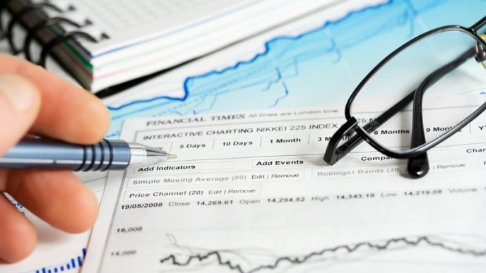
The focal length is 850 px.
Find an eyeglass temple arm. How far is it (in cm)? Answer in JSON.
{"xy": [387, 114], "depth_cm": 31.6}
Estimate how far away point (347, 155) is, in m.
0.304
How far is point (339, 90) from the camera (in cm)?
33.6
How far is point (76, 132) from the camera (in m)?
0.277
